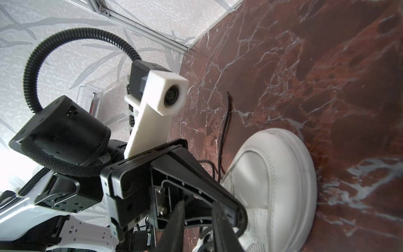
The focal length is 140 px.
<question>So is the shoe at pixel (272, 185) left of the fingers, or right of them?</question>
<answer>right</answer>
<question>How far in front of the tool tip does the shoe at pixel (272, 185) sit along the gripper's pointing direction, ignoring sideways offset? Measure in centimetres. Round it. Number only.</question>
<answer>2</answer>
